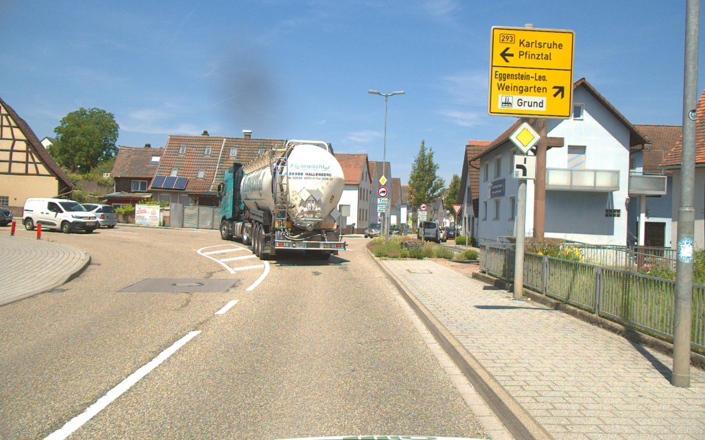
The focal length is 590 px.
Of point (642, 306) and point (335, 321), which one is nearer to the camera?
point (642, 306)

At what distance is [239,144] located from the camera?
57.1 meters

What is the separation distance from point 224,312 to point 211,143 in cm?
4932

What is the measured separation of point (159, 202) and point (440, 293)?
46297 millimetres

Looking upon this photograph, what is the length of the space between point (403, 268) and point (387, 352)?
10123 millimetres

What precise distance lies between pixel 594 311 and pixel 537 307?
4.66ft

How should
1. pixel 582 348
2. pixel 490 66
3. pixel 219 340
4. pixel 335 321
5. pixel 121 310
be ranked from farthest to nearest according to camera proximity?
pixel 490 66, pixel 121 310, pixel 335 321, pixel 219 340, pixel 582 348

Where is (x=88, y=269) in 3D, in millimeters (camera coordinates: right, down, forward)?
(-7591, 1415, 16683)

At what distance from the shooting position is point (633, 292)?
740cm

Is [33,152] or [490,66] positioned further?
[33,152]

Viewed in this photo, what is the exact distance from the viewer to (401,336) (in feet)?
25.6

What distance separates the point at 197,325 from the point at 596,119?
27942 mm

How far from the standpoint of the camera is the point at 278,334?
7.92 m

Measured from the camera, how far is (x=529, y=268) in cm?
1101

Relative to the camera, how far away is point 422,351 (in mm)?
6869

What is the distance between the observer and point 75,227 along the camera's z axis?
3273 centimetres

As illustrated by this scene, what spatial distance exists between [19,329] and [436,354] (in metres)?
5.68

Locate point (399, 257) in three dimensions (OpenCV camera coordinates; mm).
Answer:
(1489, 1396, 21308)

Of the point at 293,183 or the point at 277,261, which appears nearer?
the point at 293,183

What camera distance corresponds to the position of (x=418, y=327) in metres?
8.45

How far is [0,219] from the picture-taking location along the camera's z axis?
35662 mm

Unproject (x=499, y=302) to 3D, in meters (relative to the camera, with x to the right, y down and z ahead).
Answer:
(2.41, 1.40, 10.11)

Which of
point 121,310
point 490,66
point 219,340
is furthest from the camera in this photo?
point 490,66
